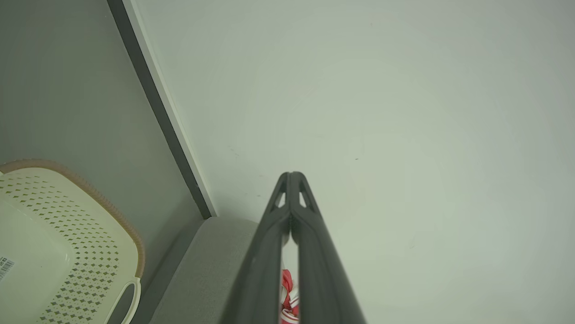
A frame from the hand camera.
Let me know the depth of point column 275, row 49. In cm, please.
52.5 centimeters
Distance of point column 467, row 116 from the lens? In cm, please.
45.9 centimeters
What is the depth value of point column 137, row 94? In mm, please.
602 millimeters
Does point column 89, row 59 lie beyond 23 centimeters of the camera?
yes
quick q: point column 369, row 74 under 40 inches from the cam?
yes
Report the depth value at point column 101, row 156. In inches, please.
19.8 inches
